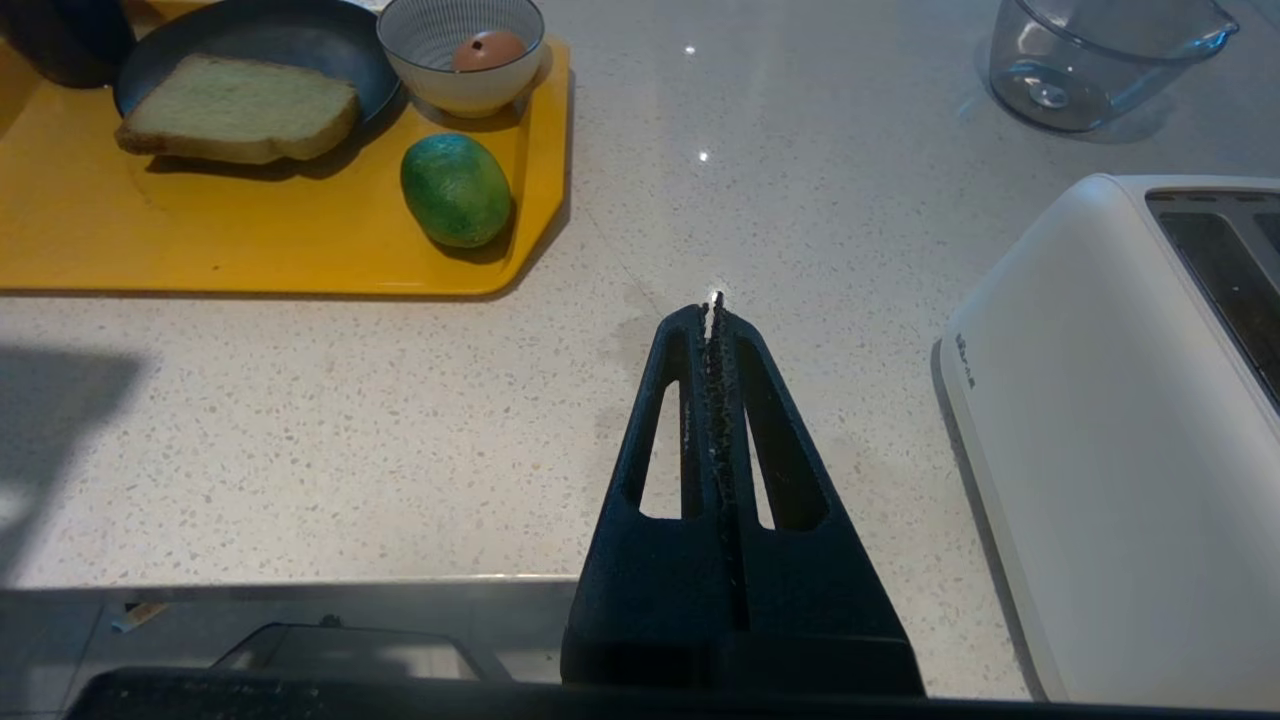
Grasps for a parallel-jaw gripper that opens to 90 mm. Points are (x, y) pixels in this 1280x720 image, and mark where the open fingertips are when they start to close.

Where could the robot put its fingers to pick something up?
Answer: [[389, 212], [524, 189]]

